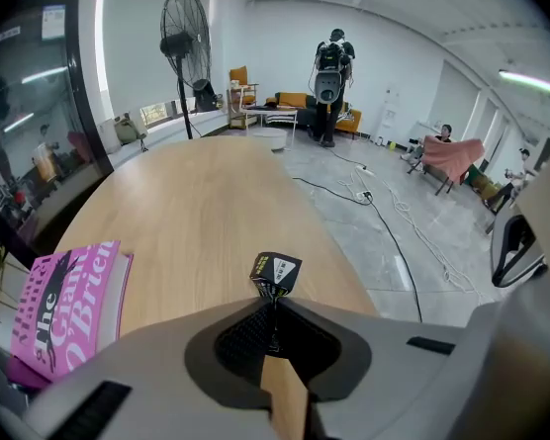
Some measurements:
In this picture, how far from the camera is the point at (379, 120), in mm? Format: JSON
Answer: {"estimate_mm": 2383}
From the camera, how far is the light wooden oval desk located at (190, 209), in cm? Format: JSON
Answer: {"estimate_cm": 21.0}
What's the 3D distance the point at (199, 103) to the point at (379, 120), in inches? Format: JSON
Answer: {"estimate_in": 130.7}
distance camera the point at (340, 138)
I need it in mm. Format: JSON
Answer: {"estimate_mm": 2331}
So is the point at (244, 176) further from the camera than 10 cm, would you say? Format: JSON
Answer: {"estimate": true}
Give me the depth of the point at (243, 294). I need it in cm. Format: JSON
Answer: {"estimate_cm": 13.0}
